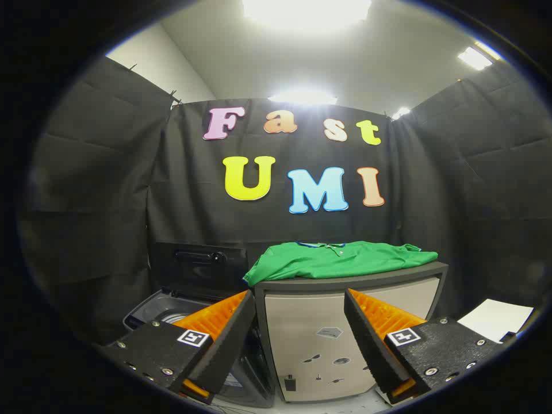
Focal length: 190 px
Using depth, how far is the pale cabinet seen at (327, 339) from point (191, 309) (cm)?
48.1cm
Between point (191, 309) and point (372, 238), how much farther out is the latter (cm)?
49.9cm
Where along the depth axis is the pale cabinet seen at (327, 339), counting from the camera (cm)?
27.6cm
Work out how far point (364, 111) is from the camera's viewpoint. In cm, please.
123.3cm
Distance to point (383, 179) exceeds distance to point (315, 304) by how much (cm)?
79.0cm
